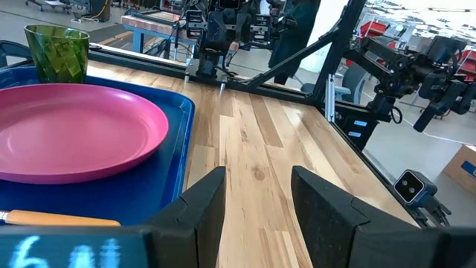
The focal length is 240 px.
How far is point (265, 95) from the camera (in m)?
0.763
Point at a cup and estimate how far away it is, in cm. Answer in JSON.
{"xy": [58, 44], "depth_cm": 39.4}
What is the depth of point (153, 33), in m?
1.674
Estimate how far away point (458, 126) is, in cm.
461.8
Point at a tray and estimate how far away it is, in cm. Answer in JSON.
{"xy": [124, 197], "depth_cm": 28.3}
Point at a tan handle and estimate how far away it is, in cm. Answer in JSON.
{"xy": [20, 217], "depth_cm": 22.1}
